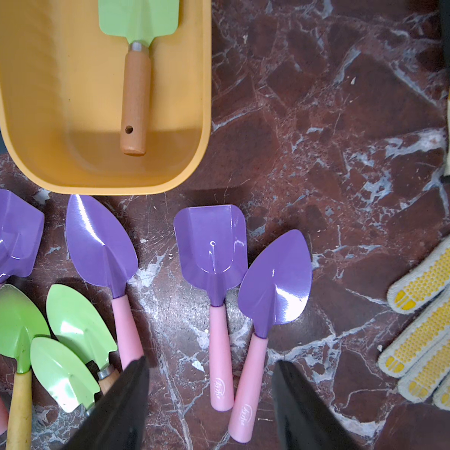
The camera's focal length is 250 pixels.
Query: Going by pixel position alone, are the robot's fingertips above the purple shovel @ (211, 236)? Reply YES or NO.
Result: NO
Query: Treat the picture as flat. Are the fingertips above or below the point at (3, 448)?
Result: above
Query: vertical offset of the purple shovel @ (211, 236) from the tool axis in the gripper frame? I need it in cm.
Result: down: 3.2 cm
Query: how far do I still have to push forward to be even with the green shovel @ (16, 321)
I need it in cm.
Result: around 15.6 cm
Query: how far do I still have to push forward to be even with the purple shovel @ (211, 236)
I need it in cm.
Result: around 15.7 cm
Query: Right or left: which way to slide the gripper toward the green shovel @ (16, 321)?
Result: left
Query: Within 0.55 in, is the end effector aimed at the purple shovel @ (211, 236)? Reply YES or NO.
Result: NO
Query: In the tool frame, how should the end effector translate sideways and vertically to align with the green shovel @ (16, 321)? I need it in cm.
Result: left: 23.0 cm, down: 13.8 cm
